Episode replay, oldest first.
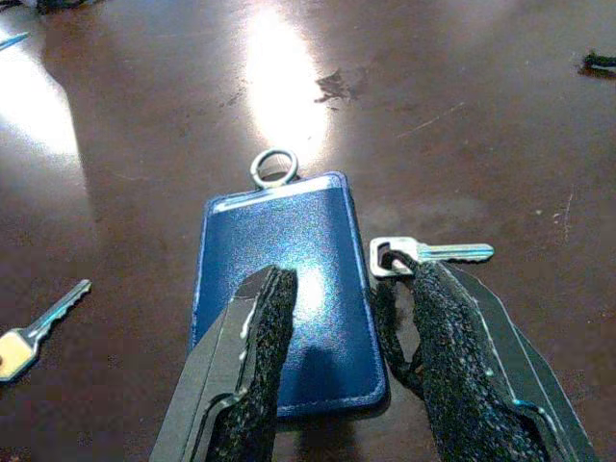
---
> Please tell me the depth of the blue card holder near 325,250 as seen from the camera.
154 millimetres
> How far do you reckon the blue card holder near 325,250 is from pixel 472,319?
82 millimetres
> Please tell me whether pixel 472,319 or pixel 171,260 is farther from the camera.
pixel 171,260
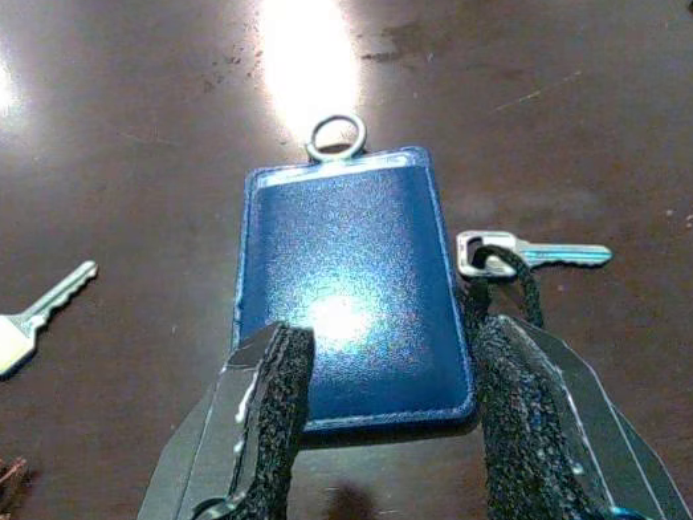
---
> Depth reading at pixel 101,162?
224 millimetres
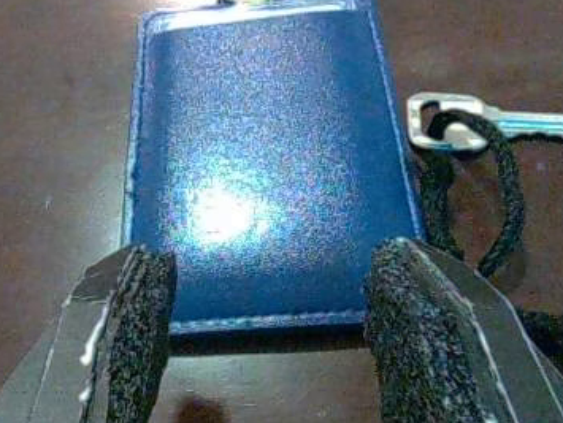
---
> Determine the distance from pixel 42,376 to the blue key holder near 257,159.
94 millimetres
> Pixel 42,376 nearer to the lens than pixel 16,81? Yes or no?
yes
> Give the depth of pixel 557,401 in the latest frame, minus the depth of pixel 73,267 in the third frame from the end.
-113 millimetres
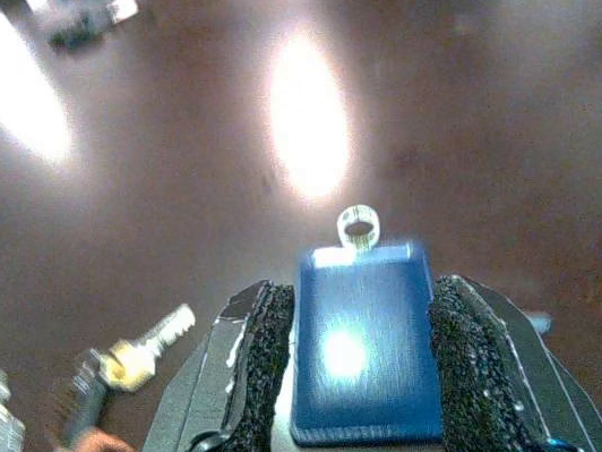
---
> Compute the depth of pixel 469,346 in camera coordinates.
81 millimetres
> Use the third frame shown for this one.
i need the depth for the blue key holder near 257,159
158 millimetres
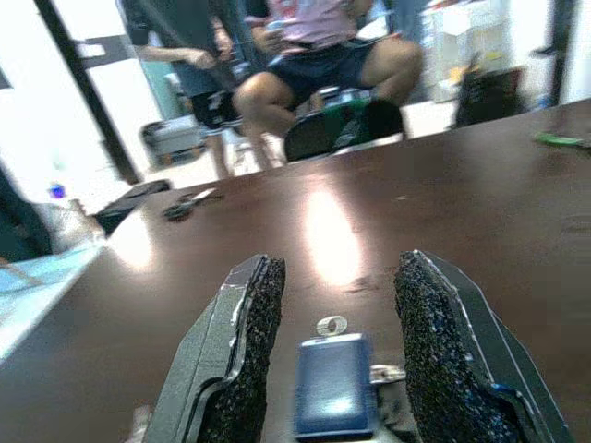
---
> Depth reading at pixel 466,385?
67 millimetres
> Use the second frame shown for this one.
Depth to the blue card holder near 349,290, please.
165 millimetres
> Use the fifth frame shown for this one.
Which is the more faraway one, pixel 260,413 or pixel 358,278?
pixel 358,278
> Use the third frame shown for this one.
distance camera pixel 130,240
149 millimetres
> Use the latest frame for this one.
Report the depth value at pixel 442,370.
73 millimetres
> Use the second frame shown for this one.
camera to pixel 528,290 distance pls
155 millimetres
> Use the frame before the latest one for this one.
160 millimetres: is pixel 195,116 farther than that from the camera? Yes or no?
yes
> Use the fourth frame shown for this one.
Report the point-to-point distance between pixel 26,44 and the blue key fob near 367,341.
593 millimetres
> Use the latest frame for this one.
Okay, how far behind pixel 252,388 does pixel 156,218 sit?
604 millimetres
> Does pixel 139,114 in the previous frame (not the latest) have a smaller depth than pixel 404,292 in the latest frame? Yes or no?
no
